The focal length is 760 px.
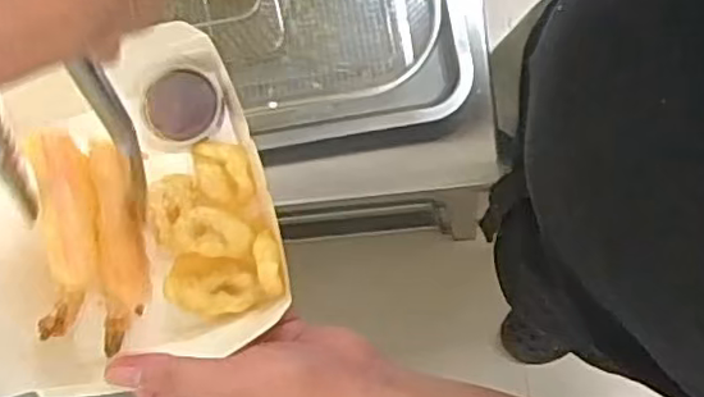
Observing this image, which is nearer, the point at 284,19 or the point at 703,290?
the point at 703,290

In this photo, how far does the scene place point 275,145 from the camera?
2.066 feet

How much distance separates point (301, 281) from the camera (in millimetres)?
1348

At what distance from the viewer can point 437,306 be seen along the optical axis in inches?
53.50

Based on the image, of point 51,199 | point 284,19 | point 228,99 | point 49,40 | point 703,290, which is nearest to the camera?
point 49,40

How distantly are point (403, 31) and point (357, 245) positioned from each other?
2.447 feet

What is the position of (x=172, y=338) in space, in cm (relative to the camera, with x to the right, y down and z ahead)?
(-10.3, 8.2, 47.3)

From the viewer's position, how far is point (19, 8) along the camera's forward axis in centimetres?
22.4

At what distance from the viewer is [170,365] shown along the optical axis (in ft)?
1.339

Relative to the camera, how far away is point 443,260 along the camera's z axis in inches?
54.67

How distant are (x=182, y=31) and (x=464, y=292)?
100.6cm

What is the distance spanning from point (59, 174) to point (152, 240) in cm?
7.1

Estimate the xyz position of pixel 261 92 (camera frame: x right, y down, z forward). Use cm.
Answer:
(-7.7, -9.3, 67.4)

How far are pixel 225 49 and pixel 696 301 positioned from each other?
0.462 metres

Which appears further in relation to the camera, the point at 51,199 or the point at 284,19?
the point at 284,19

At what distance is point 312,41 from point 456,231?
0.685 metres

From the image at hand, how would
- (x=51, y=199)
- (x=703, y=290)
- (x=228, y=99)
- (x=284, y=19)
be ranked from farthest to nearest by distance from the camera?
(x=284, y=19), (x=228, y=99), (x=51, y=199), (x=703, y=290)

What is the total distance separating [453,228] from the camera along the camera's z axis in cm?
130.0

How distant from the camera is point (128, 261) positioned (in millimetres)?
432

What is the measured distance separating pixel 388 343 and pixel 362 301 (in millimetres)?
88

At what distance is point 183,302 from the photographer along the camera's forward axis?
460mm

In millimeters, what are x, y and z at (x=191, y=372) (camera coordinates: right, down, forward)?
(-80, 88, 410)
